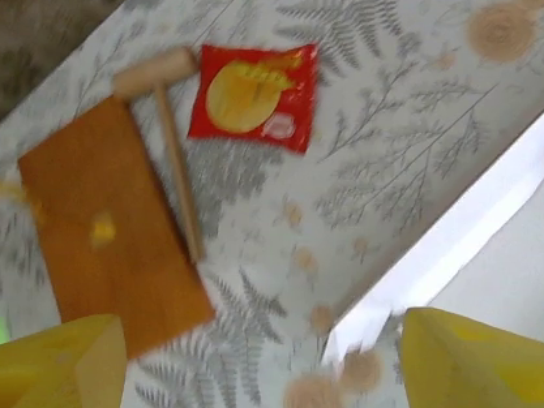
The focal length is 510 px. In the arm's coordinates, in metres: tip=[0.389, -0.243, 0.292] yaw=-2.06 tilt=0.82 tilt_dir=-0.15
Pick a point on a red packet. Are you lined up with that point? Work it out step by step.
Red packet: pixel (252, 93)
Going straight down, the gripper lands at: (400, 317)
Gap right in the image ~ -0.095 m
Gap up in the image ~ 0.168 m
Image right, in the arm's axes = (cos(yaw), sin(yaw)) = (cos(-2.06), sin(-2.06)) = (-0.470, -0.883)
Image up, in the arm's axes = (-sin(yaw), cos(yaw)) = (0.883, -0.470)
Move = gap right * image right + gap up * image up = -0.095 * (-0.470, -0.883) + 0.168 * (0.883, -0.470) = (0.193, 0.005) m
Goal = tip + move = (0.389, -0.243) + (0.193, 0.005) = (0.582, -0.238) m
Distance to move = sqrt(0.193**2 + 0.005**2) = 0.193 m
Lined up (within 0.02 m)? 0.193 >= 0.02, so no
